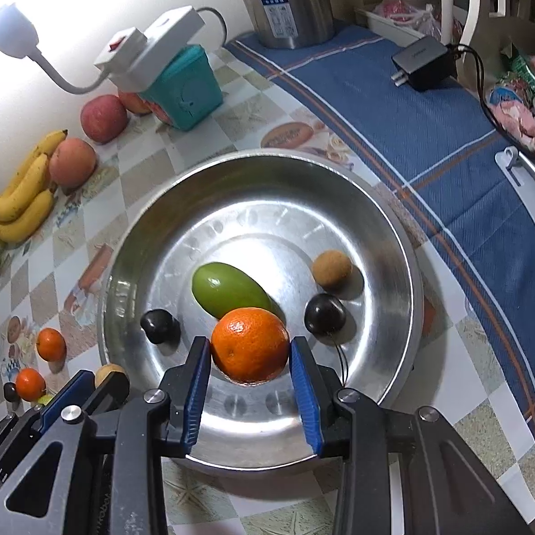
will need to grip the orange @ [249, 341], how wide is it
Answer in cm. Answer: 3.3 cm wide.
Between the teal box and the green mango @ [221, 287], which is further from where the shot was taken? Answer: That's the teal box.
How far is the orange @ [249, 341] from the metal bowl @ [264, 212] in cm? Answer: Straight line: 13.4 cm.
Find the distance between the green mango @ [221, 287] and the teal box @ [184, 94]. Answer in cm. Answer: Roughly 22.1 cm.
